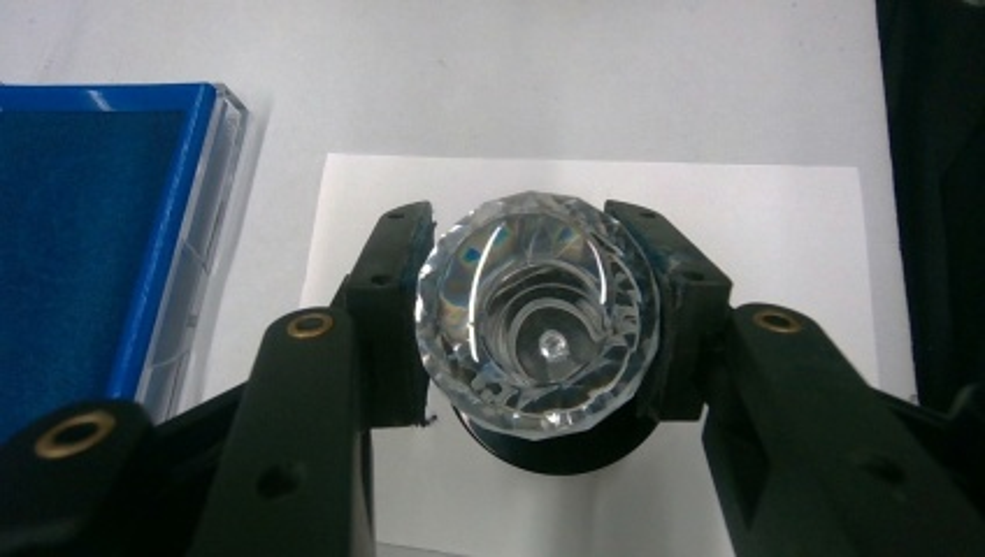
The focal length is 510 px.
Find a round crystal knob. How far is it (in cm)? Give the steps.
Pixel: (535, 333)
Edges: (537, 193), (537, 442)
Apparent size = 442 - 193 = 249 px
Physical size ~ 4.2 cm
Distance from the camera = focal length * physical size / apparent size = 510 * 4.2 / 249 = 8.6 cm
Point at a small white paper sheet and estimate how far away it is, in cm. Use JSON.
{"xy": [767, 233], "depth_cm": 13.0}
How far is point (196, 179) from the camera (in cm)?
14.5
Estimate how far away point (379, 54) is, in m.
0.16
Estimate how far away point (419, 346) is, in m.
0.08
